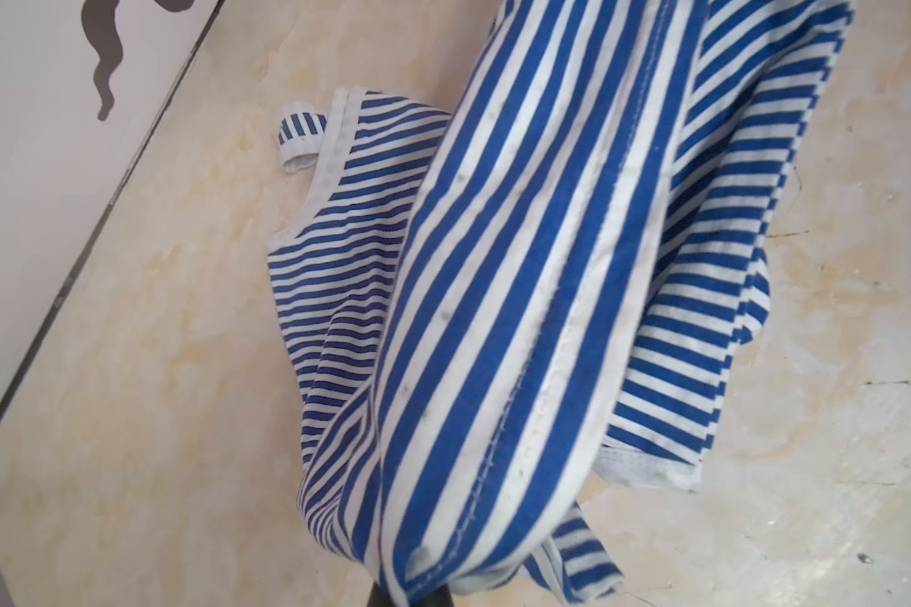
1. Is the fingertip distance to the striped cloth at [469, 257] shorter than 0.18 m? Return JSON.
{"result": true}
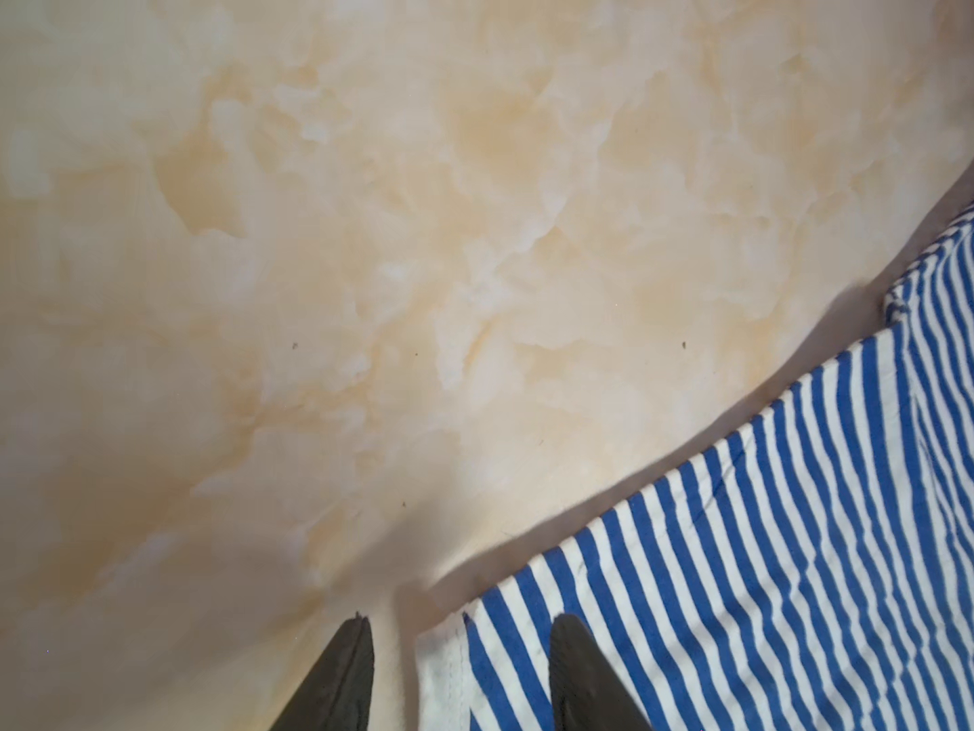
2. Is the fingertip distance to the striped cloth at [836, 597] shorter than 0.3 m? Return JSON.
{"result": true}
